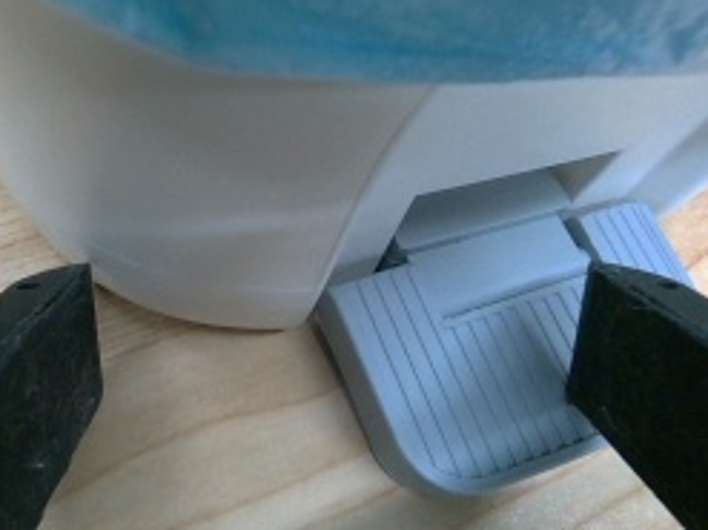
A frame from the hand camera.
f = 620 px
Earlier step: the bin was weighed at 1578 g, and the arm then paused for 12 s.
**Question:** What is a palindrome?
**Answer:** A palindrome is a word or phrase that reads the same forwards and backwards.

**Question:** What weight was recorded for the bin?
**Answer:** 1578 g

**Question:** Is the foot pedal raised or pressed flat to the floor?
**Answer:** It can't be told for sure, but it sits low, close to the wooden surface.

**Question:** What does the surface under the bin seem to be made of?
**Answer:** Light-coloured wood

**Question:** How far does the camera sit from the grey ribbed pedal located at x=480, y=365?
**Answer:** 4.2 inches

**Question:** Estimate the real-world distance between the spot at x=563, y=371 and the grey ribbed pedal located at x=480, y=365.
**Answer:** 0.5 inches

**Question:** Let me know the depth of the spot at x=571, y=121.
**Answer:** 3.6 inches

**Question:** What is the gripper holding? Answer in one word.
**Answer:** Nothing

